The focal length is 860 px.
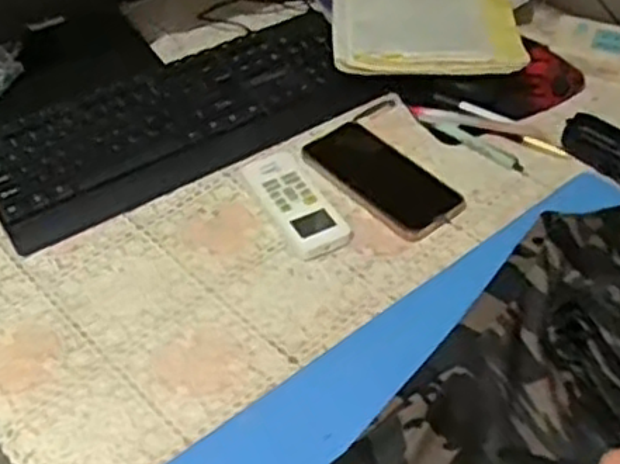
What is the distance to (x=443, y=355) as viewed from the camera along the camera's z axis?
0.686 meters

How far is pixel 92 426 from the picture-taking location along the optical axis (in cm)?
66.7

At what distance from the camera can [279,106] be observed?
3.085 feet

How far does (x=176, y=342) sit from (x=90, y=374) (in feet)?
0.241

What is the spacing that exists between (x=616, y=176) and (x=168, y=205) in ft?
1.489

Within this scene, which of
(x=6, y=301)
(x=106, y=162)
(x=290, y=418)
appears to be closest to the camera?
(x=290, y=418)

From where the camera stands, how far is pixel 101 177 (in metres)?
0.840

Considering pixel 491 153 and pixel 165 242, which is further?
pixel 491 153

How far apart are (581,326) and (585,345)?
1.4cm

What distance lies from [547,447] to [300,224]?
0.300 metres

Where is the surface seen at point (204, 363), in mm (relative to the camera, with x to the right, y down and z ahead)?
(-86, 107, 709)

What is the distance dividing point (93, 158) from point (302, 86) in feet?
0.829

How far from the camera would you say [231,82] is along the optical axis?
92.8cm

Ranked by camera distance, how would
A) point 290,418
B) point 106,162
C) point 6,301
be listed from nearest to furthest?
1. point 290,418
2. point 6,301
3. point 106,162

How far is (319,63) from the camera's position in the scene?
38.70 inches

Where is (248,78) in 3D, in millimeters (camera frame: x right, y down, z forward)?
(-68, -168, 937)

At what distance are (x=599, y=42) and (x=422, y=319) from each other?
1.491 feet

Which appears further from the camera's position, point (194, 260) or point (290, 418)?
point (194, 260)

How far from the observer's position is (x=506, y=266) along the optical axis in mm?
759

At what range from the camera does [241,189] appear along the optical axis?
2.812ft

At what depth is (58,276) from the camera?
0.771 m

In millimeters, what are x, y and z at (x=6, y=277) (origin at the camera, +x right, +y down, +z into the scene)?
(-271, 41, 769)

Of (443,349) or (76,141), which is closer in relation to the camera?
(443,349)
